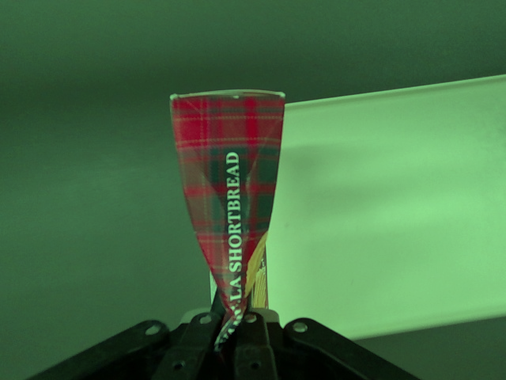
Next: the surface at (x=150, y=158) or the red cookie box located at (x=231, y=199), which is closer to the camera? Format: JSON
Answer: {"value": "red cookie box located at (x=231, y=199)"}
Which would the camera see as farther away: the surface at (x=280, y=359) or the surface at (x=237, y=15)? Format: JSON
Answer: {"value": "surface at (x=237, y=15)"}
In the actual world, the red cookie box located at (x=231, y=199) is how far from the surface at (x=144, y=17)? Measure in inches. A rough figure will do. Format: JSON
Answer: {"value_in": 12}
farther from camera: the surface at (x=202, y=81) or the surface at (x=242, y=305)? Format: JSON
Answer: {"value": "surface at (x=202, y=81)"}
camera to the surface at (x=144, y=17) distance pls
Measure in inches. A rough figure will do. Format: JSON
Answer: {"value_in": 12}
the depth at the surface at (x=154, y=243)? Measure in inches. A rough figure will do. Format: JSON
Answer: {"value_in": 13}
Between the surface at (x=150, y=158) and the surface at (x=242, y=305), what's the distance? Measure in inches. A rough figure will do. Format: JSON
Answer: {"value_in": 10}
